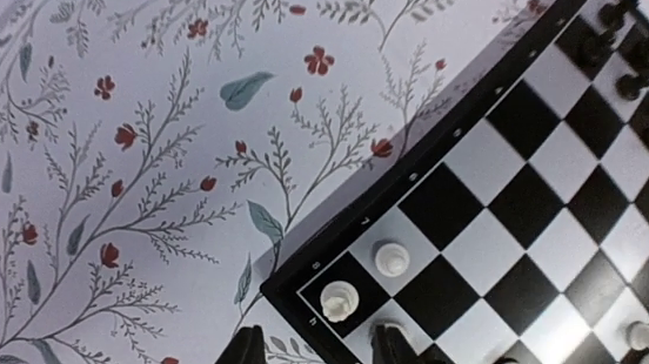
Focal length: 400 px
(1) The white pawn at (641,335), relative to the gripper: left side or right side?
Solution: right
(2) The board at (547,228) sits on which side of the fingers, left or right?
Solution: right
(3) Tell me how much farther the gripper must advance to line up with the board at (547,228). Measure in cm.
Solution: around 7.8 cm
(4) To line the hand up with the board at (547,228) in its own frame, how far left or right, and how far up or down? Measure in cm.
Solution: right by 11.5 cm, down by 2.8 cm
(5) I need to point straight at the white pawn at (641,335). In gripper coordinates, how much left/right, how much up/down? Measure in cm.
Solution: right by 17.5 cm, down by 7.3 cm
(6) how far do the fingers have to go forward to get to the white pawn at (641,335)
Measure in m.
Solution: around 0.029 m
